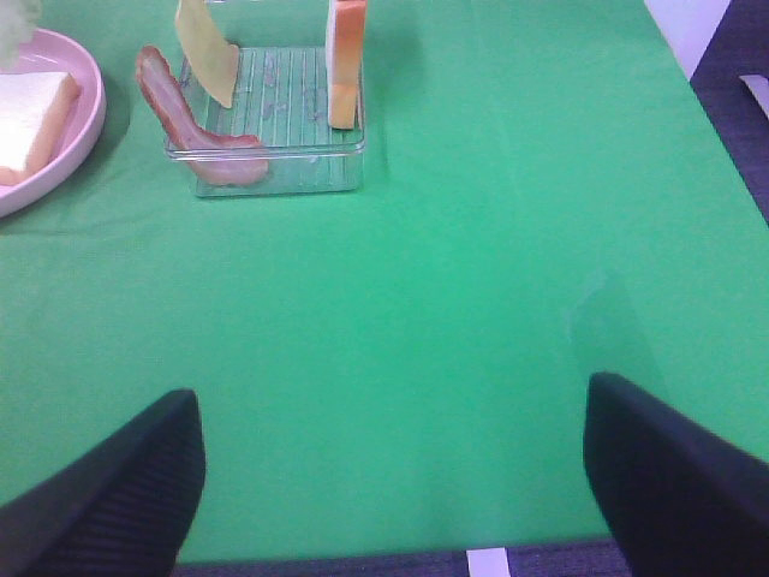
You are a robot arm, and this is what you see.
1. If a robot sorting these two by position mixed up its rule and ordered them left-to-right instead of right-to-left, which comes first, the bread slice at (x=345, y=27) or the bacon strip?
a) the bread slice
b) the bacon strip
b) the bacon strip
2. In standard pixel coordinates, does the bacon strip have a larger x-coordinate than the bread slice at (x=345, y=27)?
a) no
b) yes
a) no
3. Suppose the image is cut down the middle and the two halves trade places. Would the cheese slice at (x=212, y=57) then sit in the right-hand half?
a) yes
b) no
a) yes
